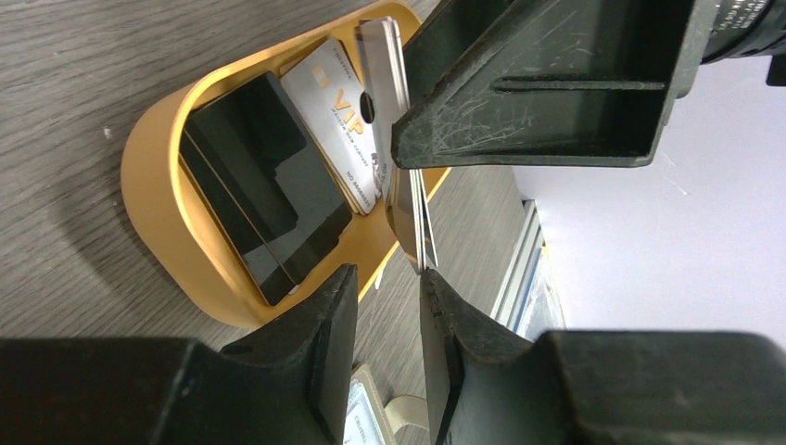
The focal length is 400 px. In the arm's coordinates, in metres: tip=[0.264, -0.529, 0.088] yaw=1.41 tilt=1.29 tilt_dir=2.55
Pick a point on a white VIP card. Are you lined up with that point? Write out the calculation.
White VIP card: at (320, 83)
Spot straight below the gripper: (284, 278)
Offset right in the picture ~ 0.010 m
Offset up in the picture ~ 0.099 m
Picture right, in the arm's axes = (cos(yaw), sin(yaw)) = (cos(1.41), sin(1.41)) = (0.160, 0.987)
Picture up, in the arm's axes = (-sin(yaw), cos(yaw)) = (-0.987, 0.160)
Move = offset right * picture right + offset up * picture up = 0.010 * (0.160, 0.987) + 0.099 * (-0.987, 0.160) = (-0.096, 0.026) m
New position = tip + move = (0.264, -0.529) + (-0.096, 0.026) = (0.168, -0.503) m
Distance to move = sqrt((-0.096)**2 + 0.026**2) = 0.099 m
Lined up (within 0.02 m)? 0.099 >= 0.02, so no
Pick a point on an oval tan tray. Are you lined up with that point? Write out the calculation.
Oval tan tray: at (172, 222)
Spot straight below the gripper: (284, 278)
Offset right in the picture ~ -0.067 m
Offset up in the picture ~ 0.011 m
Picture right, in the arm's axes = (cos(yaw), sin(yaw)) = (cos(1.41), sin(1.41)) = (0.160, 0.987)
Picture up, in the arm's axes = (-sin(yaw), cos(yaw)) = (-0.987, 0.160)
Move = offset right * picture right + offset up * picture up = -0.067 * (0.160, 0.987) + 0.011 * (-0.987, 0.160) = (-0.022, -0.064) m
New position = tip + move = (0.264, -0.529) + (-0.022, -0.064) = (0.242, -0.593) m
Distance to move = sqrt((-0.022)**2 + (-0.064)**2) = 0.068 m
Lined up (within 0.02 m)? 0.068 >= 0.02, so no
